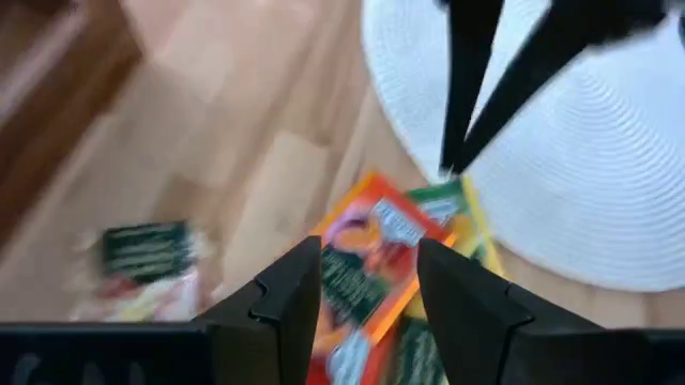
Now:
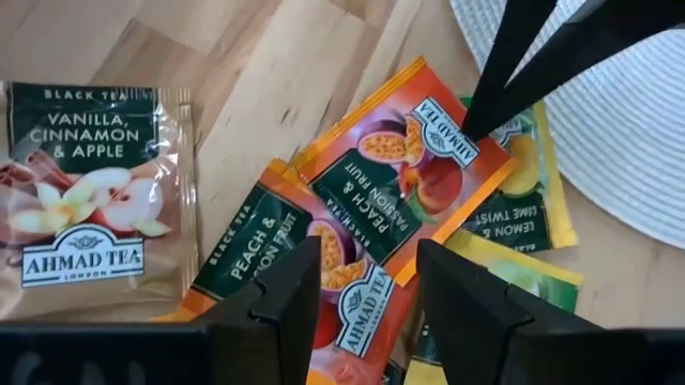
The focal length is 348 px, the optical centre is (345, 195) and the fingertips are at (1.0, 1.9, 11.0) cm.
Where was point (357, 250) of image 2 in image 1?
[338, 322]
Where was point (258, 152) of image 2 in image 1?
[262, 254]
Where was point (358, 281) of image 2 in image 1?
[341, 345]
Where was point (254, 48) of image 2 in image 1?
[253, 180]
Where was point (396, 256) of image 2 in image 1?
[370, 320]
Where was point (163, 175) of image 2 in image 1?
[195, 280]
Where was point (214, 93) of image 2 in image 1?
[229, 215]
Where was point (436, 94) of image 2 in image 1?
[387, 195]
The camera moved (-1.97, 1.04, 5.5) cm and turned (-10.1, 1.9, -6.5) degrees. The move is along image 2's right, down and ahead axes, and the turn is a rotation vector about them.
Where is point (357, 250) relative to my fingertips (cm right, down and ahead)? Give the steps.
In image 1: (338, 322)
Lens distortion: small
Corrected for the turn = (338, 322) rotated by (10.1, -1.9, 6.5) degrees = (317, 254)
Shift in x = 317 - 357 = -40 px
Pixels from centre = 317 - 345 = -28 px
Depth = (focal length * move right - pixels from centre * move ahead) / shift = (348 * (-1.97) - (-28) * 5.5) / (-40) = (-685.56 - (-154)) / (-40) = -531.56 / (-40) = 13.3 cm
Right of the camera = (x - centre x) * depth / focal length = (357 - 345) * 13.3 / 348 = 0.5 cm
Down from the camera = (y - centre y) * depth / focal length = (250 - 195) * 13.3 / 348 = 2.1 cm
From the fingertips = (right, down, depth) - fingertips = (0.5, 2.1, 13.3) - (1.0, 1.9, 11.0) = (-0.5, 0.2, 2.3) cm
Between the fingers? no
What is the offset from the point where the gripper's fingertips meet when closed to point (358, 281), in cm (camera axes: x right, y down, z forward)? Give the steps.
In image 1: (341, 345)
Lens distortion: small
Corrected for the turn = (341, 345) rotated by (10.1, -1.9, 6.5) degrees = (317, 275)
Shift in x = 317 - 358 = -41 px
Pixels from centre = 317 - 345 = -28 px
Depth = (focal length * move right - pixels from centre * move ahead) / shift = (348 * (-1.97) - (-28) * 5.5) / (-41) = (-685.56 - (-154)) / (-41) = -531.56 / (-41) = 13.0 cm
Right of the camera = (x - centre x) * depth / focal length = (358 - 345) * 13.0 / 348 = 0.5 cm
Down from the camera = (y - centre y) * depth / focal length = (281 - 195) * 13.0 / 348 = 3.2 cm
From the fingertips = (right, down, depth) - fingertips = (0.5, 3.2, 13.0) - (1.0, 1.9, 11.0) = (-0.5, 1.3, 2.0) cm
Between the fingers? no
